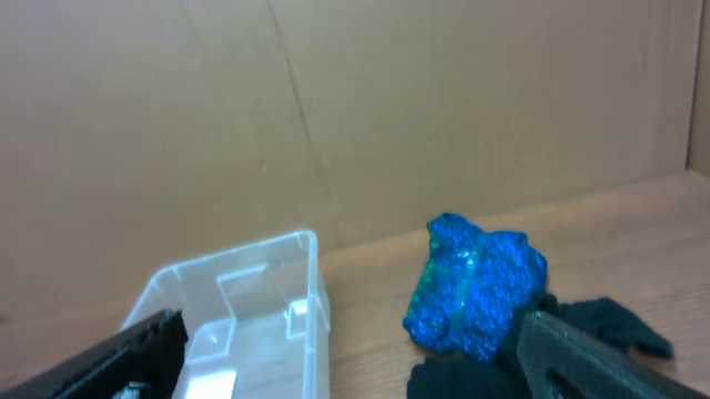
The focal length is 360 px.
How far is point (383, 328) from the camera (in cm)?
53.9
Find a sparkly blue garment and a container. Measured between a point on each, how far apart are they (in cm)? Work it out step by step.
Sparkly blue garment: pixel (484, 275), depth ≈ 50.6 cm
Container: pixel (247, 289), depth ≈ 60.4 cm
Offset in the image plane ≈ 36.4 cm
Depth offset = 60.4 − 50.6 = 9.8 cm
Total distance = √(offset in the image plane² + depth offset²) = √(36.4² + 9.8²) = 37.7 cm
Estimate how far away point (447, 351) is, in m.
0.466
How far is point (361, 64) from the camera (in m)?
0.595
